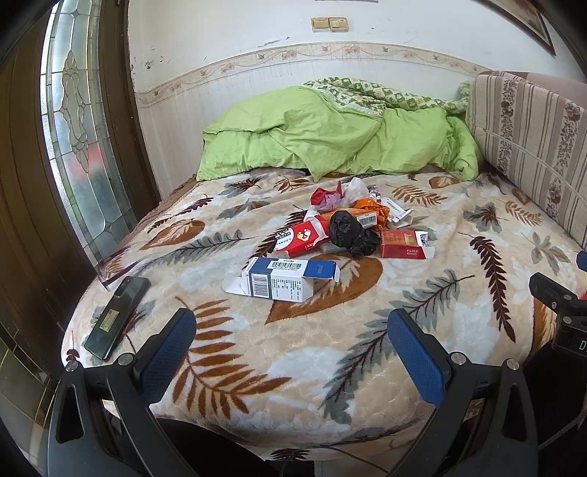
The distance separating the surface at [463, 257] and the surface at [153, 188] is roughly 129.4 cm.
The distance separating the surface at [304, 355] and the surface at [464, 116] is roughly 103.2 cm.
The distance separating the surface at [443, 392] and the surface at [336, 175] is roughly 70.7 cm.
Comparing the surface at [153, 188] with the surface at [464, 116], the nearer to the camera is the surface at [464, 116].
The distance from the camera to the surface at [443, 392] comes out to 5.0 cm.
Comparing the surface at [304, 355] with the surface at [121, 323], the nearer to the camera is the surface at [304, 355].
